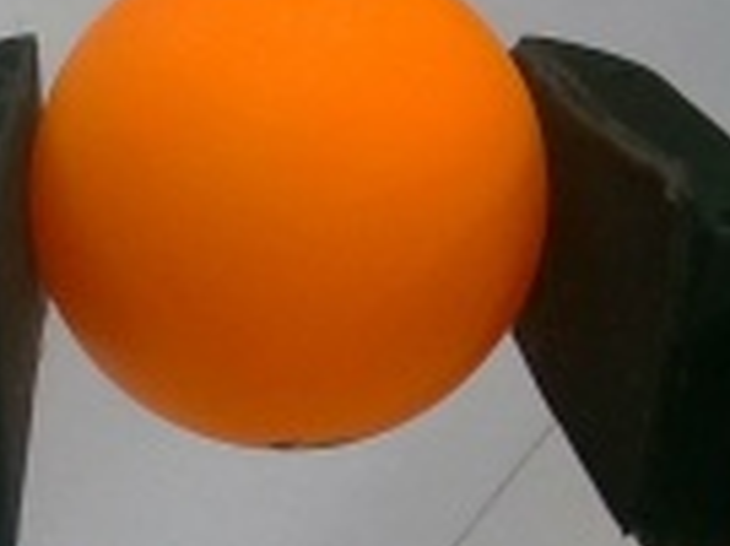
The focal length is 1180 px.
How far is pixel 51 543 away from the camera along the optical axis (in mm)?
205

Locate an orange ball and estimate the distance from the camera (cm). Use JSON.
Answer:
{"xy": [289, 186], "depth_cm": 8.9}

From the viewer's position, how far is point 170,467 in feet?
0.724

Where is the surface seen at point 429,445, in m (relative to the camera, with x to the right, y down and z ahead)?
(0.012, 0.034, 0.239)

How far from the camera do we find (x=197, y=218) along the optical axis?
0.089 meters

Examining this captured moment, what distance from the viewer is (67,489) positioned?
21.2 cm

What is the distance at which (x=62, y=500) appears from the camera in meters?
0.211

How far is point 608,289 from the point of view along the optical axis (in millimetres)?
94

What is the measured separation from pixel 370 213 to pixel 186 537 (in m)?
0.139

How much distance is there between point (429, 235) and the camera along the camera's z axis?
91 millimetres

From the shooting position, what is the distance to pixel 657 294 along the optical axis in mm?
87

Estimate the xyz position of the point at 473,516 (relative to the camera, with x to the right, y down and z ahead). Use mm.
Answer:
(20, 47, 233)

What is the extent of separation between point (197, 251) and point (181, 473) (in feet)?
0.455
